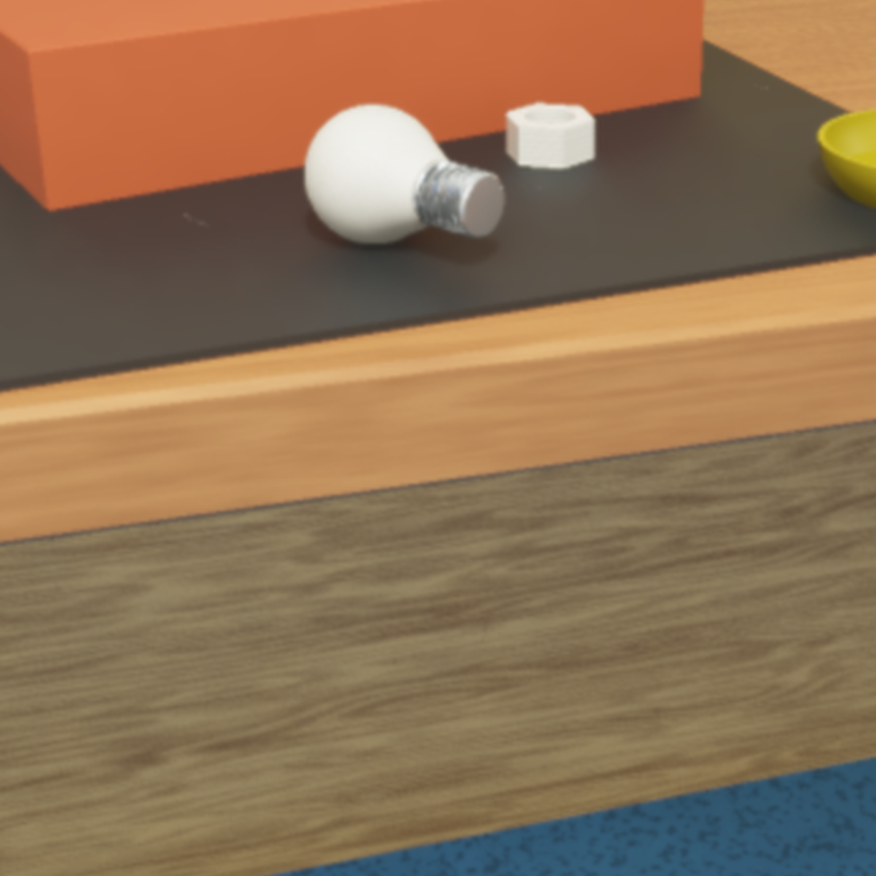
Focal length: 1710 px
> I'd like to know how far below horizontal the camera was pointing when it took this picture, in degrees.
27 degrees
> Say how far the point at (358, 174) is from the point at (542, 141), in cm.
8 cm
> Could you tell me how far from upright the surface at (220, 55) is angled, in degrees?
0 degrees
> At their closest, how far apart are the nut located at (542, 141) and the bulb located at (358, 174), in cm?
5 cm
